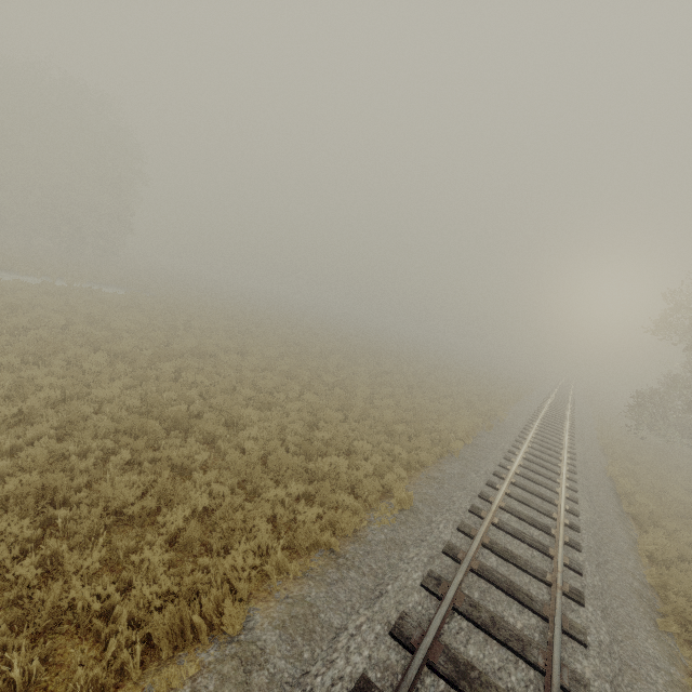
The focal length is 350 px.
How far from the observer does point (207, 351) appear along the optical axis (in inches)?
685

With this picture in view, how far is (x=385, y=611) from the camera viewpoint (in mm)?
5223

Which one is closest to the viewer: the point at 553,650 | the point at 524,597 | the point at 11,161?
the point at 553,650

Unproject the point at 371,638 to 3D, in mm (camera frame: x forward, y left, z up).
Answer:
(4734, -348, -4002)

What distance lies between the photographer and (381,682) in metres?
4.21

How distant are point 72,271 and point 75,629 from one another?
3253cm

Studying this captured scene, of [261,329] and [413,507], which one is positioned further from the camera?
[261,329]

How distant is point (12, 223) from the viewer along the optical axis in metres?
33.9

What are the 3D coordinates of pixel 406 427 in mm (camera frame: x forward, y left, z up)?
(14219, -2466, -3355)

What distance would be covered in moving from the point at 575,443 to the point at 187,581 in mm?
20253

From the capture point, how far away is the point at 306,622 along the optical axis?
4.86m

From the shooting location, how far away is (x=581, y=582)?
284 inches

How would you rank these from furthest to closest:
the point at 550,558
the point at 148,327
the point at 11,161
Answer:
the point at 11,161 → the point at 148,327 → the point at 550,558

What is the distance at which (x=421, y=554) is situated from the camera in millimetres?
6711

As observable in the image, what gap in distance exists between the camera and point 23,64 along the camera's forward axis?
29969 mm

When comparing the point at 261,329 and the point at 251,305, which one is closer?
the point at 261,329

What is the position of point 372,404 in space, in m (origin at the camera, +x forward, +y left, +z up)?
(17.56, -1.34, -2.99)

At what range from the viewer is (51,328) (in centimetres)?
1462

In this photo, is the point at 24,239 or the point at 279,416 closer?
the point at 279,416

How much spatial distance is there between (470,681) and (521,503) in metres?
6.50
